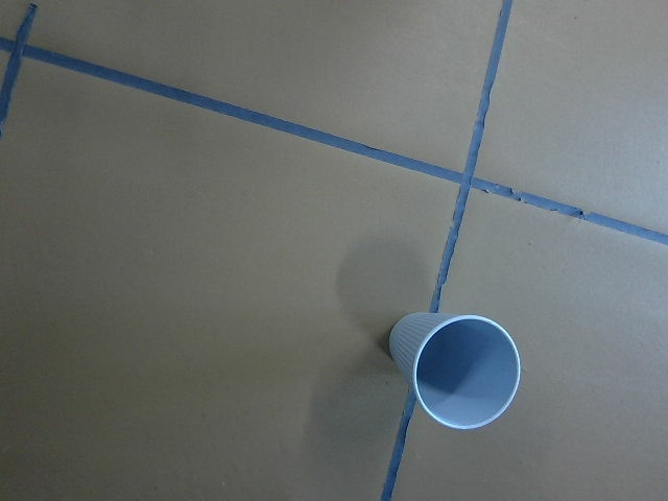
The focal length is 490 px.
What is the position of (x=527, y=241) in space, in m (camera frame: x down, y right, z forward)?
(-0.011, 0.189, 0.475)

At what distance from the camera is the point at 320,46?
1.421 feet

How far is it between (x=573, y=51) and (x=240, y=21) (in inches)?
12.72

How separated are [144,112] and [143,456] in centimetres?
29.3

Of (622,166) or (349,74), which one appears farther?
(622,166)

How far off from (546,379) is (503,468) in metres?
0.097

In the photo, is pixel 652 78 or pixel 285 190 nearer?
pixel 285 190

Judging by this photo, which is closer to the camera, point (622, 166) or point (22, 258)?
point (22, 258)

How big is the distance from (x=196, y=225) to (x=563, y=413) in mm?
401

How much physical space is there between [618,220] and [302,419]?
0.371 m

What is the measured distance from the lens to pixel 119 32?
0.403m

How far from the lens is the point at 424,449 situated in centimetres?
46.1

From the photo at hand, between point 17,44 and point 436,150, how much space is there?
365mm

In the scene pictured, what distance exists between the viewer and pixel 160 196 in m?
0.412

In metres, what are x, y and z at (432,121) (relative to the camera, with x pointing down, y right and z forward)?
(-0.123, 0.092, 0.454)

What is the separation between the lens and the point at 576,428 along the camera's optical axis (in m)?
0.491

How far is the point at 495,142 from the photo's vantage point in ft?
1.530

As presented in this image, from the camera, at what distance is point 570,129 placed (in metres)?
0.480

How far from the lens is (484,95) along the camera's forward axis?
463 millimetres

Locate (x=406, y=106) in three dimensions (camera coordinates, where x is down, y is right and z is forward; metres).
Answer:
(-0.135, 0.067, 0.449)

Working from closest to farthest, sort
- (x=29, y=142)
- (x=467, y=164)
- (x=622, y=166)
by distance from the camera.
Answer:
(x=29, y=142), (x=467, y=164), (x=622, y=166)

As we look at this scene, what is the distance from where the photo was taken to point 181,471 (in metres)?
0.421

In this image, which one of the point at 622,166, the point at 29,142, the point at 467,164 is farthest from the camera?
the point at 622,166
